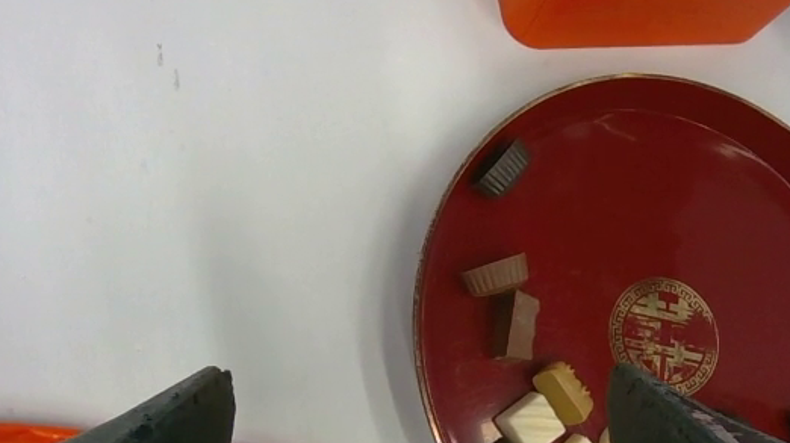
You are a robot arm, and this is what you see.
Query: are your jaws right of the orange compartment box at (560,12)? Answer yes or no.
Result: No
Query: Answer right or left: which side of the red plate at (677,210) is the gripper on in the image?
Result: Left
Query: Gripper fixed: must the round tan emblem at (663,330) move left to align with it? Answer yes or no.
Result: Yes
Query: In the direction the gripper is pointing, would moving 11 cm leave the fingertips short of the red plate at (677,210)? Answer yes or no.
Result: Yes
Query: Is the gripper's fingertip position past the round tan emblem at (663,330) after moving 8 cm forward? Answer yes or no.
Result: No
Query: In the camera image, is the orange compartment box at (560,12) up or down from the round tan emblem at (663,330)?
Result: Up
